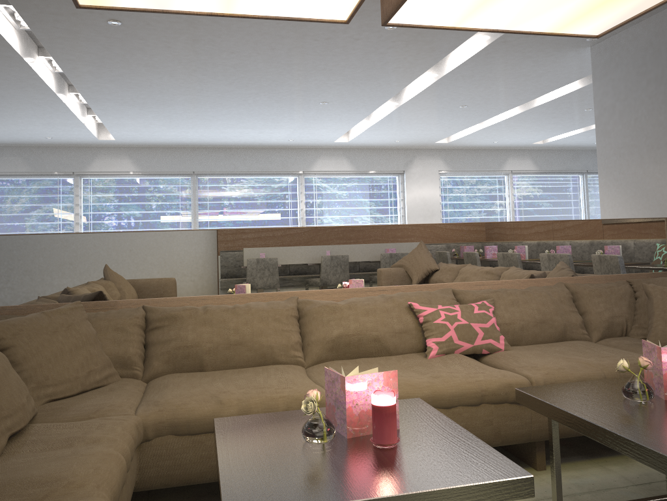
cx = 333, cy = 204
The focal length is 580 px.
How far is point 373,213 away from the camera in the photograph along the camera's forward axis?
392 inches

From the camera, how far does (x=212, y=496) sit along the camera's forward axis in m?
2.14

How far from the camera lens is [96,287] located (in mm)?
2686

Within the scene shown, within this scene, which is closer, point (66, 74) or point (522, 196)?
point (66, 74)

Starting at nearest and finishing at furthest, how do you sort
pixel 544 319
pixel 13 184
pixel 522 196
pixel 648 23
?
pixel 544 319, pixel 648 23, pixel 13 184, pixel 522 196

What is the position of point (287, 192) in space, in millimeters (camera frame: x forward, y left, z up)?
(9639, 769, 206)

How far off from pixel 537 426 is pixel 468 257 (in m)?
1.07

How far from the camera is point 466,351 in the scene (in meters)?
2.60

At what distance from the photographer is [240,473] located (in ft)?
4.26

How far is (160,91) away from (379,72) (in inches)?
87.7

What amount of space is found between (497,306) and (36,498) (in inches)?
84.0

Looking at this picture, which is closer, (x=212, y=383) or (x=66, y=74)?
(x=212, y=383)

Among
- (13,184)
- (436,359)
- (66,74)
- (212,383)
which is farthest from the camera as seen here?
(13,184)

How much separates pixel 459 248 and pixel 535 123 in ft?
18.5

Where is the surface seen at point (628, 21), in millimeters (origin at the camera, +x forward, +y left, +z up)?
(2654, -1361, 846)

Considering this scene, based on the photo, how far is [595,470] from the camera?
7.40 feet

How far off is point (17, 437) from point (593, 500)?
1.88 metres

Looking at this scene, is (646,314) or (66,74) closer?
(646,314)

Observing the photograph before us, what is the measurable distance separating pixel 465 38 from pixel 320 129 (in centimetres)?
371

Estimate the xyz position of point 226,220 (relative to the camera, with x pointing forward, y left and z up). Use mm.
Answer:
(9375, 1744, -245)

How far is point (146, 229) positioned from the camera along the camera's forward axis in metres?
9.08

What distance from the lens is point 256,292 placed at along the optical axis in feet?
9.37

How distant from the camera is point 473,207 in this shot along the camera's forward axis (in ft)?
34.1
